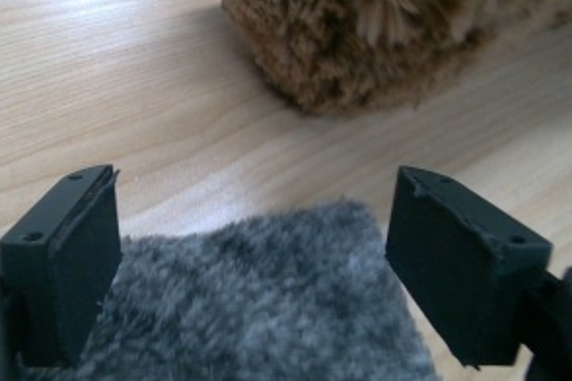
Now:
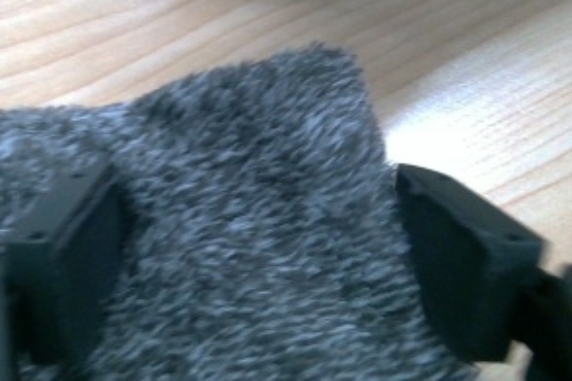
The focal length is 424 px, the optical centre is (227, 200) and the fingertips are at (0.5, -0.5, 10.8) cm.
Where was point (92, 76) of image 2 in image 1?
[155, 199]
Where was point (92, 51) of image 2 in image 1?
[153, 176]
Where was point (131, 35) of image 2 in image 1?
[184, 163]
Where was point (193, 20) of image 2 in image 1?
[233, 151]
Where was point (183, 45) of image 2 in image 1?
[227, 174]
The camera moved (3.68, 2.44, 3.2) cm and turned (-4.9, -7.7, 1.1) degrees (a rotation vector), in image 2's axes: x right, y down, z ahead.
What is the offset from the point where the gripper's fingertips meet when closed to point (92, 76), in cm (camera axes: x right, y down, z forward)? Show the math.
Match in image 1: (155, 199)
Lens distortion: small
Corrected for the turn = (155, 199) rotated by (4.9, 7.7, -1.1) degrees = (212, 164)
Shift in x = 212 - 92 = 120 px
Pixels from centre = 212 - 227 = -15 px
Depth = (focal length × move right - pixels from centre × move ahead) / shift = (424 × 3.68 - (-15) × 3.2) / 120 = (1560.32 - (-48)) / 120 = 1608.32 / 120 = 13.4 cm
Right of the camera = (x - centre x) × depth / focal length = (92 - 227) × 13.4 / 424 = -4.3 cm
Down from the camera = (y - centre y) × depth / focal length = (76 - 200) × 13.4 / 424 = -3.9 cm
From the fingertips = (right, down, depth) - fingertips = (-4.3, -3.9, 13.4) - (0.5, -0.5, 10.8) = (-4.8, -3.4, 2.6) cm
If I closed now, would that point be between the fingertips? no
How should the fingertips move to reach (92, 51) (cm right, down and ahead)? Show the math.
Match in image 1: (153, 176)
Lens distortion: small
Corrected for the turn = (153, 176) rotated by (4.9, 7.7, -1.1) degrees = (210, 141)
Shift in x = 210 - 92 = 118 px
Pixels from centre = 210 - 227 = -17 px
Depth = (focal length × move right - pixels from centre × move ahead) / shift = (424 × 3.68 - (-17) × 3.2) / 118 = (1560.32 - (-54.4)) / 118 = 1614.72 / 118 = 13.7 cm
Right of the camera = (x - centre x) × depth / focal length = (92 - 227) × 13.7 / 424 = -4.4 cm
Down from the camera = (y - centre y) × depth / focal length = (51 - 200) × 13.7 / 424 = -4.8 cm
From the fingertips = (right, down, depth) - fingertips = (-4.4, -4.8, 13.7) - (0.5, -0.5, 10.8) = (-4.9, -4.3, 2.9) cm
If I closed now, would that point be between the fingertips? no
